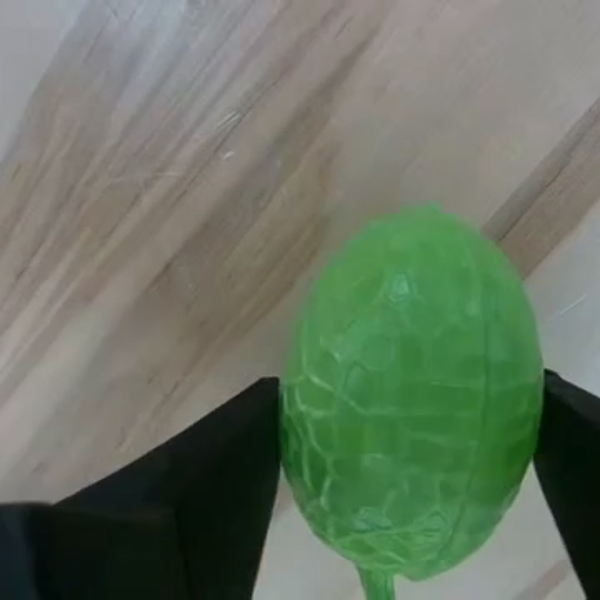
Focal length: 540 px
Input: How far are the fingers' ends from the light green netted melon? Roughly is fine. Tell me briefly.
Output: 1 inch, roughly.
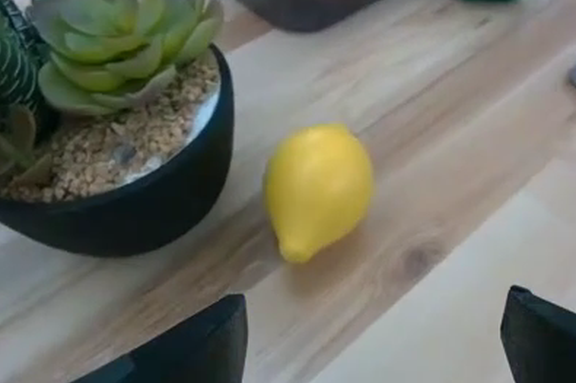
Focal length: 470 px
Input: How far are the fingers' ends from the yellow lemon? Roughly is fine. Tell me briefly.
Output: 3 inches, roughly.
